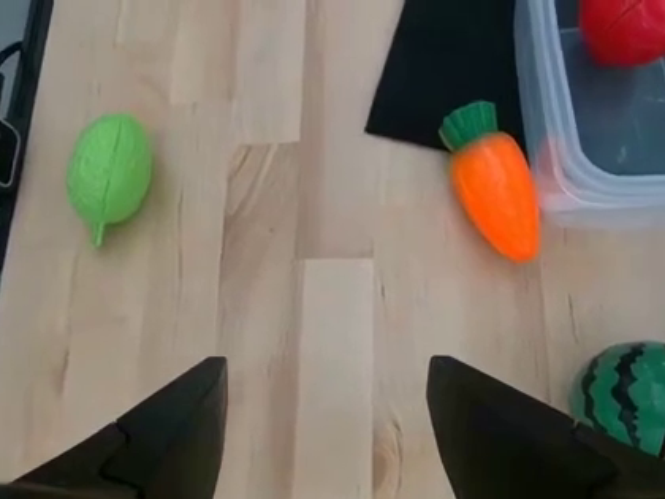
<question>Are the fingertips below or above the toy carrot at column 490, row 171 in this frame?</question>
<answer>Below.</answer>
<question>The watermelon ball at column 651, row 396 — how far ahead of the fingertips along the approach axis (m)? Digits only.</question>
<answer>0.082</answer>
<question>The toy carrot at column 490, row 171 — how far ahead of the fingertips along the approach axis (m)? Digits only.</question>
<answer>0.173</answer>
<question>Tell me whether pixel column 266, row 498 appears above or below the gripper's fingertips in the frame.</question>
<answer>Below.</answer>
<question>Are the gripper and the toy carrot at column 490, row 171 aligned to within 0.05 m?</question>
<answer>No.</answer>
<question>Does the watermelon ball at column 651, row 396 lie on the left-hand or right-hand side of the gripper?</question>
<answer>right</answer>
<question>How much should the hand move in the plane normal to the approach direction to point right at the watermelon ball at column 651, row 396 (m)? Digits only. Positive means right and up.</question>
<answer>(0.137, -0.058)</answer>
